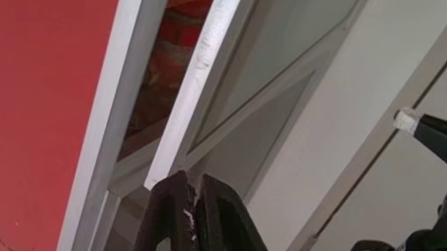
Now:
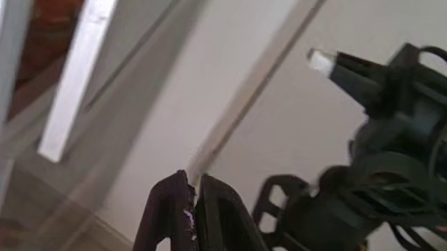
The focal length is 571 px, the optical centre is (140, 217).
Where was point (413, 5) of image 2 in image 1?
out of view
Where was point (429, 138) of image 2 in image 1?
out of view
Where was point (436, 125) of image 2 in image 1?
out of view
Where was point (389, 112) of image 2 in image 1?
out of view
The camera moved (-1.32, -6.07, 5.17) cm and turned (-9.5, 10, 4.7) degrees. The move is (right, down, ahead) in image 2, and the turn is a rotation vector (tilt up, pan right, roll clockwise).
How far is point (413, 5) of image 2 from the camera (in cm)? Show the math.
Match in image 1: out of view, so can't triangulate
Depth ~ 86.8 cm
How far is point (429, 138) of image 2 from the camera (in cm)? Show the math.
Match in image 1: out of view, so can't triangulate
Depth ~ 48.4 cm
